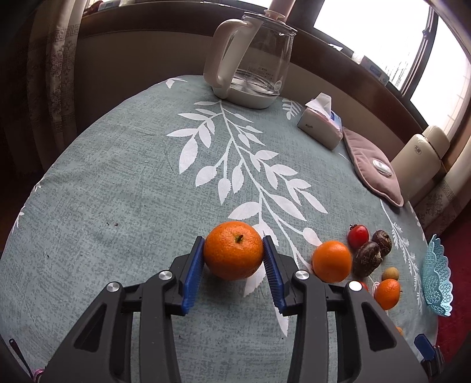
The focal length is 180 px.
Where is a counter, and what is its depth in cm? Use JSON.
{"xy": [118, 206], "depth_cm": 12.3}
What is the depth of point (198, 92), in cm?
29.0
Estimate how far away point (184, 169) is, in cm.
16.9
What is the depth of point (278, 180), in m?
0.205
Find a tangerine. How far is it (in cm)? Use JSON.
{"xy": [233, 249], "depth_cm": 9.9}
